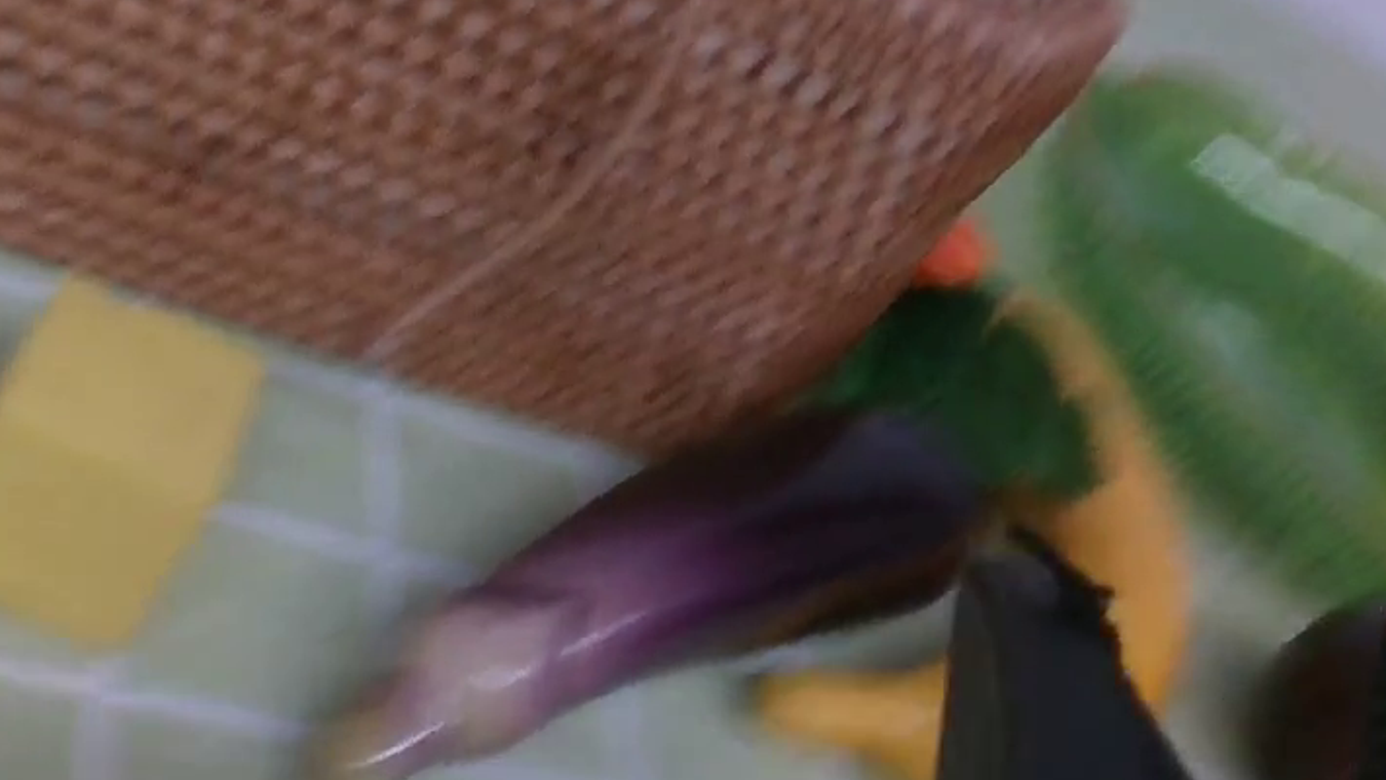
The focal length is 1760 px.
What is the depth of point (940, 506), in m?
0.352
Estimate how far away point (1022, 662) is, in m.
0.100
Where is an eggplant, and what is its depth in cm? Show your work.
Location: (794, 531)
Endpoints: (601, 494), (662, 671)
Size in pixels = √((662 - 601)² + (671 - 494)²) = 187 px
True size ≈ 3.3 cm
Distance from the camera = focal length · true size / size in pixels = 1760 · 3.3 / 187 = 31.1 cm
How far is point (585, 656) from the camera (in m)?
0.291
